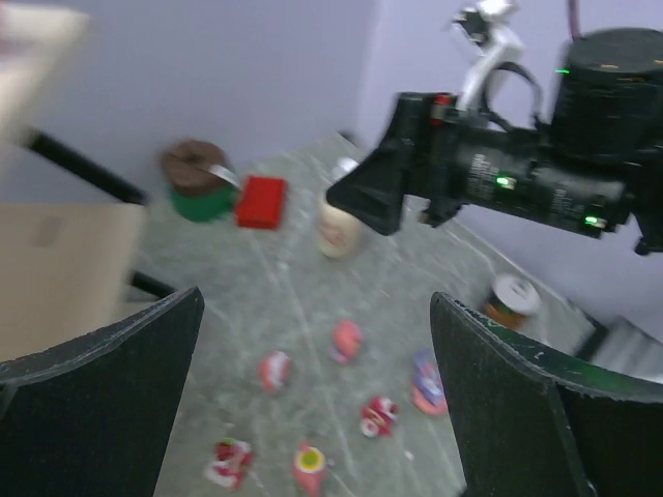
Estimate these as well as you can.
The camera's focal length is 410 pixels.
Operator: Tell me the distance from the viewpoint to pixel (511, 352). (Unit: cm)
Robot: Looks like 8.9 centimeters.
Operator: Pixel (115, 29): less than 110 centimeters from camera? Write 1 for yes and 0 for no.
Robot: 1
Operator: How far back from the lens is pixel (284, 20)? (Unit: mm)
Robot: I'd say 722 millimeters.
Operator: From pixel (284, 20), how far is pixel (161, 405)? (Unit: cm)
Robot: Around 76.1 centimeters.
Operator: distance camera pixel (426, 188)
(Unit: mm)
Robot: Roughly 292 millimeters.
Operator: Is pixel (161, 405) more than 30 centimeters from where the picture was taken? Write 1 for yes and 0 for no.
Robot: 0
